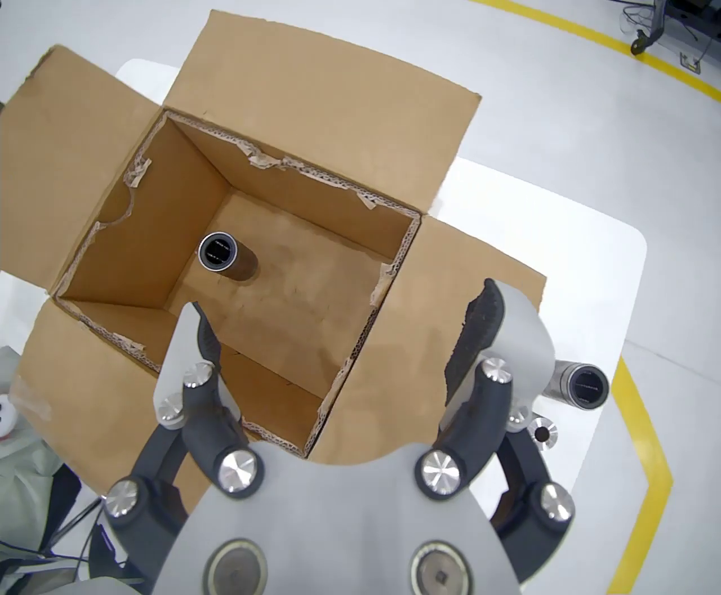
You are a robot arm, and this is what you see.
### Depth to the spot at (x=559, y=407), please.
34.4 cm.

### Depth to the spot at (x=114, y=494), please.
6.1 cm.

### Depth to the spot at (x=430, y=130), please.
23.4 cm.

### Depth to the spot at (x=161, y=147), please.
28.8 cm.

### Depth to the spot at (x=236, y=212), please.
41.5 cm.

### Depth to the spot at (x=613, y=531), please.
77.8 cm.

